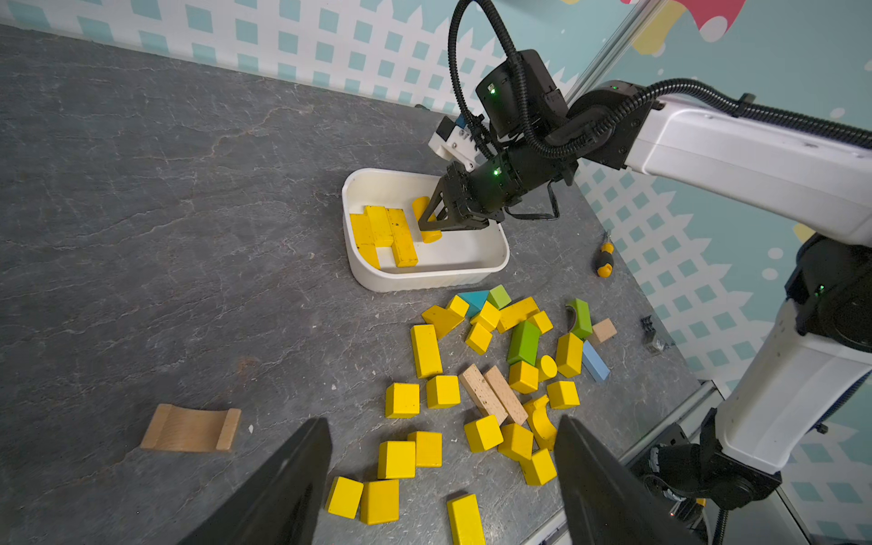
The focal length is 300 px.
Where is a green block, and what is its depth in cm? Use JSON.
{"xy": [525, 334], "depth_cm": 45.4}
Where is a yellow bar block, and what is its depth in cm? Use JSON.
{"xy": [377, 214], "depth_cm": 45.2}
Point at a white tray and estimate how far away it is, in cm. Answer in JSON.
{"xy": [458, 260], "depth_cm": 50.1}
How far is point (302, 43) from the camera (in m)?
0.529
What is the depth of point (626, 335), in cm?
61.1
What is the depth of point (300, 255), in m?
0.388
